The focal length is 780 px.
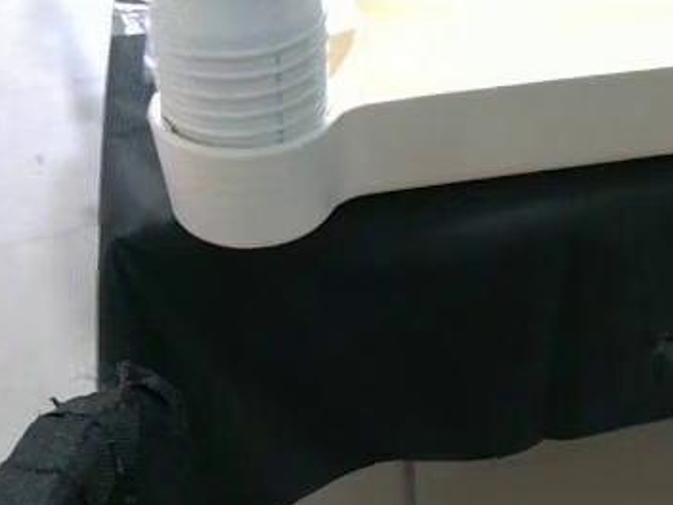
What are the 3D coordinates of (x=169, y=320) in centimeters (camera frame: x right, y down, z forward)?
(-6.0, 2.5, 27.9)

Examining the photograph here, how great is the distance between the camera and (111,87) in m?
0.34

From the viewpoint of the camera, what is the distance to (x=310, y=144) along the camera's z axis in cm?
24.4

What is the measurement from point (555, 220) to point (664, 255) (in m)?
0.05

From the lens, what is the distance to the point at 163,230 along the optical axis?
26.4 cm

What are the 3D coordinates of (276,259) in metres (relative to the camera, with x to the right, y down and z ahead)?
(-0.021, 0.003, 0.274)

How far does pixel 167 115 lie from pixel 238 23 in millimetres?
45

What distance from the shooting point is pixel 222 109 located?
23.1 cm

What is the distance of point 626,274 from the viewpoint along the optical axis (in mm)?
305

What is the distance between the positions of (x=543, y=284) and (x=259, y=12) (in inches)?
6.03

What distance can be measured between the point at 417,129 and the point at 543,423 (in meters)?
0.16

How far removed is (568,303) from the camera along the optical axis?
0.31 metres

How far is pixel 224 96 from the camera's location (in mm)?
227

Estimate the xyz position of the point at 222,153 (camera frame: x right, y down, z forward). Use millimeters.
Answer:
(-34, -29, 237)

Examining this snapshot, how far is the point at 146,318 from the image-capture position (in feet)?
0.91

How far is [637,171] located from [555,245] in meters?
0.05

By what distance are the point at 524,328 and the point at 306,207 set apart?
0.354 feet

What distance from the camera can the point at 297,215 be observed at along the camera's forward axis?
258 mm
